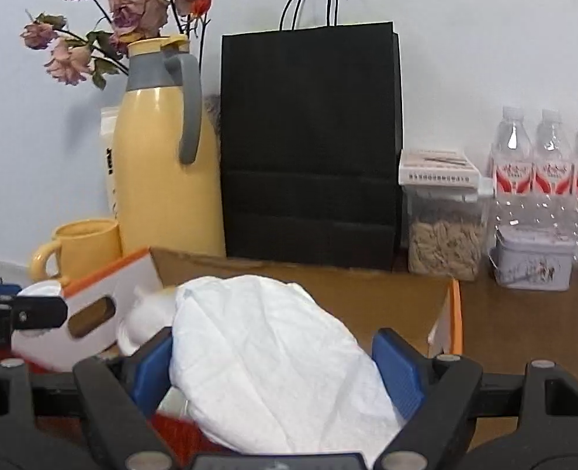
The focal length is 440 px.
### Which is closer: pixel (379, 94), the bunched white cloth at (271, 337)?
The bunched white cloth at (271, 337).

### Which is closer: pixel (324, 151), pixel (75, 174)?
Pixel (324, 151).

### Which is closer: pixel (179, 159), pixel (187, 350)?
Pixel (187, 350).

